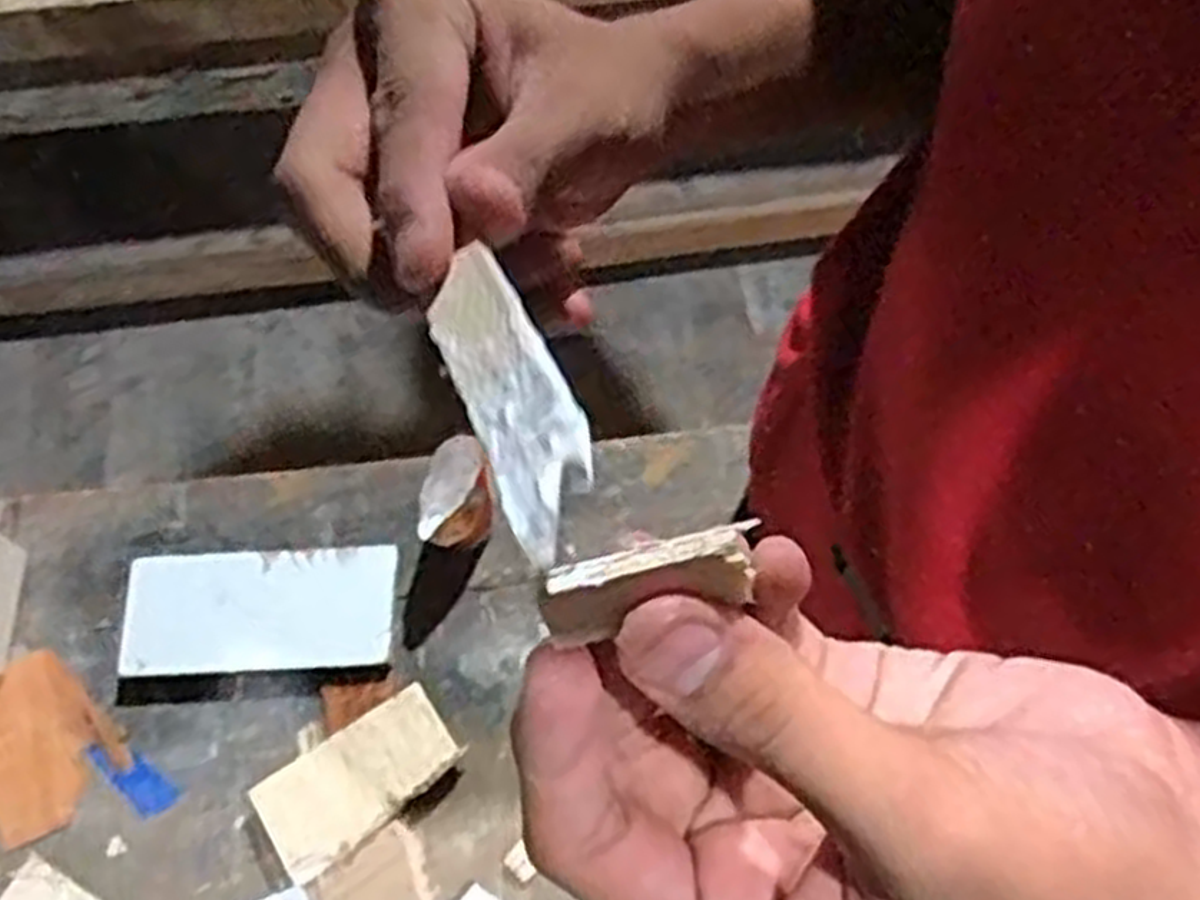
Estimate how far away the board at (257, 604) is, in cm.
70.0
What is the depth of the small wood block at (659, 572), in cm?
18.8
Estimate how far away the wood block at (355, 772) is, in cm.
66.1
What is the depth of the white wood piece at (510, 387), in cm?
20.3
